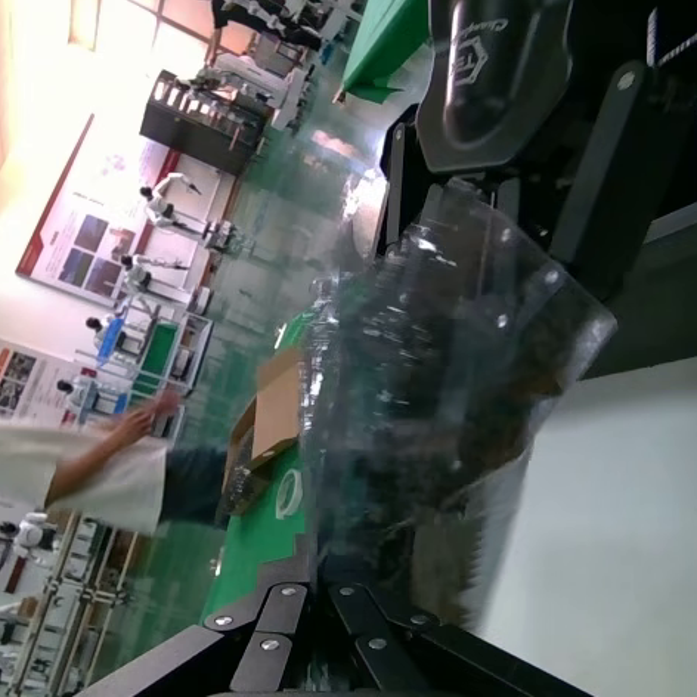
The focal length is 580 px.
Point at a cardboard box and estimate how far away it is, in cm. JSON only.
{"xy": [270, 415], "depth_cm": 124.6}
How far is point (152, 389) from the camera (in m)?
6.597
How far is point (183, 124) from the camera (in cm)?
799.1
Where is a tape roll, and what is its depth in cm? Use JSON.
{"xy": [290, 486], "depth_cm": 110.6}
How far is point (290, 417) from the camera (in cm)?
118.0
